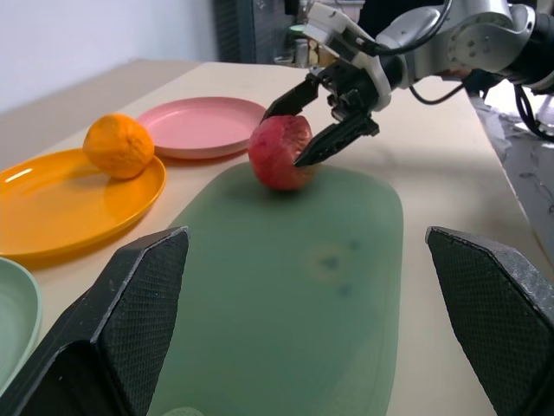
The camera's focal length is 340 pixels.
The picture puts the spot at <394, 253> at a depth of 289 millimetres.
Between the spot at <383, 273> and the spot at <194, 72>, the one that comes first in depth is the spot at <383, 273>.
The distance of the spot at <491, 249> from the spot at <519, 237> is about 286 millimetres.
